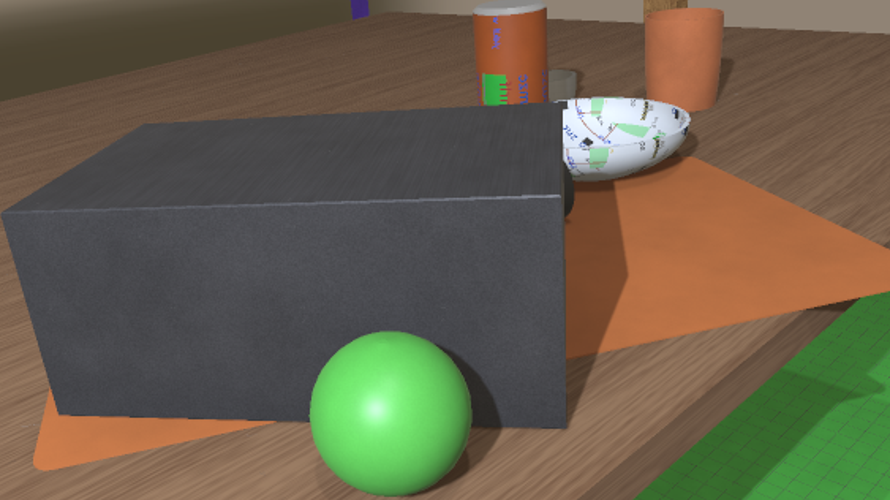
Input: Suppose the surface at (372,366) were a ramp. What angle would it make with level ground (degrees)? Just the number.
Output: 24
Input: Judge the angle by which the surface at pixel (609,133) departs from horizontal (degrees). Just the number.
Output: 34
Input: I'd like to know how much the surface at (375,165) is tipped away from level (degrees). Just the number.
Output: 0
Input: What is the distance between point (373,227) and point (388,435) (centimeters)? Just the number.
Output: 9
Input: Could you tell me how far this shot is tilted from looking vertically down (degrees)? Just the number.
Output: 67
